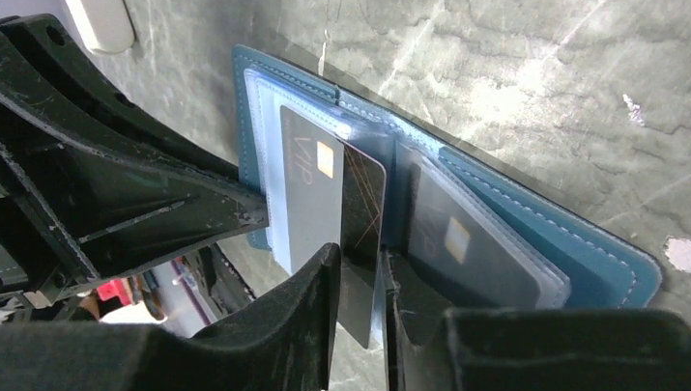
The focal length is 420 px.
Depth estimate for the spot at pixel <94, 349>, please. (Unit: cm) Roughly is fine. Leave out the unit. 3
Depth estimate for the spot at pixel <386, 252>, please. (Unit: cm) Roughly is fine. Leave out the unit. 13
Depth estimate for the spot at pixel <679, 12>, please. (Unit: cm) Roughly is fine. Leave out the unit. 6
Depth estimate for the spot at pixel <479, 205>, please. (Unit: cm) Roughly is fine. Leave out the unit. 10
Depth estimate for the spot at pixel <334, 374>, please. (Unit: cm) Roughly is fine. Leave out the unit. 25
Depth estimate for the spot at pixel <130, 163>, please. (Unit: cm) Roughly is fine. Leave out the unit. 17
